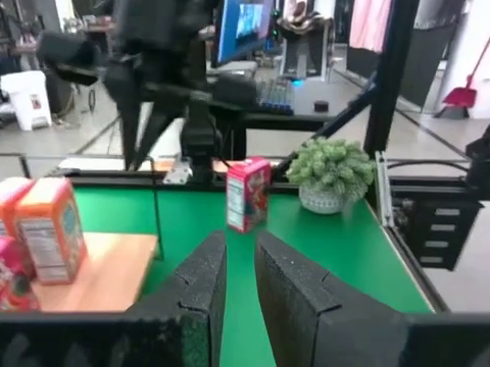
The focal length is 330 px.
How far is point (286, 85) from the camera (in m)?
1.377
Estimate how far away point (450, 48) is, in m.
3.910
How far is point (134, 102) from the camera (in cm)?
28.1
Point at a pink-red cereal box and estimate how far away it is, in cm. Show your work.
Position in the image: (249, 173)
Opposite edges: (248, 159), (248, 230)
Apparent span = 230 − 159 = 71 px
Real span ≈ 13.1 cm
Distance = focal length × real span ÷ apparent span = 330 × 13.1 ÷ 71 = 60.9 cm
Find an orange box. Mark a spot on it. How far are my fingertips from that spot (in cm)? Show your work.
Where the fingertips would meet: at (240, 244), depth ≈ 11.0 cm
Orange box: at (47, 208), depth ≈ 38.5 cm
Ahead = object depth − fingertip depth = 38.5 − 11.0 = 27.5 cm
Right of the fingertips ≈ -20.0 cm
Down from the fingertips ≈ 0.6 cm
Total distance = √(ahead² + right² + down²) = √(27.5² + (-20.0)² + 0.6²) = 34.0 cm
